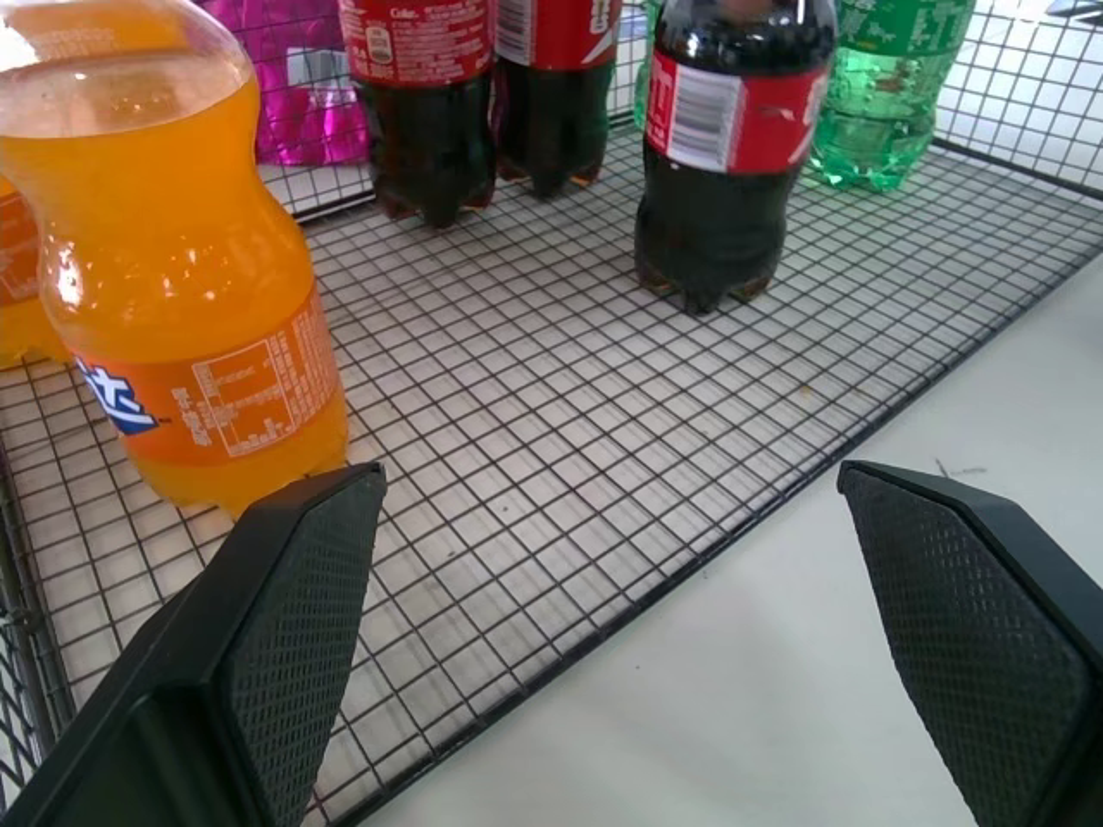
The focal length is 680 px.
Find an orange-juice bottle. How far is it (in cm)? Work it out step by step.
Position in the image: (164, 274)
Opposite edges: (40, 291), (289, 214)
Apparent size = √((289 − 40)² + (291 − 214)²) = 261 px
Real size ≈ 6.1 cm
Distance from the camera = focal length × real size / apparent size = 680 × 6.1 / 261 = 15.9 cm
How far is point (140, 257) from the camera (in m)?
0.151
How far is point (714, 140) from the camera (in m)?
0.237
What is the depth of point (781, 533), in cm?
20.6
